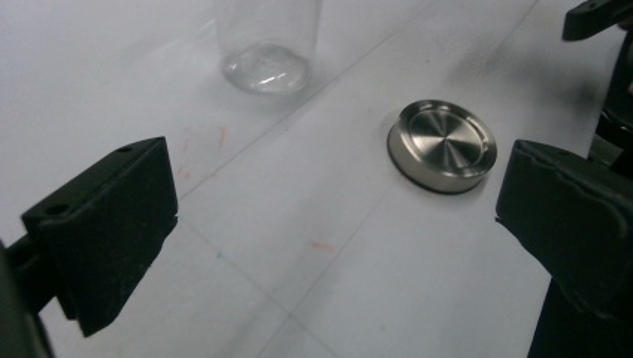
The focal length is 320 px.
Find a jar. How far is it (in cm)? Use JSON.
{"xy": [266, 45], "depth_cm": 25.3}
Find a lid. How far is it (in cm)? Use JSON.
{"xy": [444, 145], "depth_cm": 21.9}
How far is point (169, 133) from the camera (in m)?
0.217
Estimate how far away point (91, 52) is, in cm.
25.3
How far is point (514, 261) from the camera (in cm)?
19.6
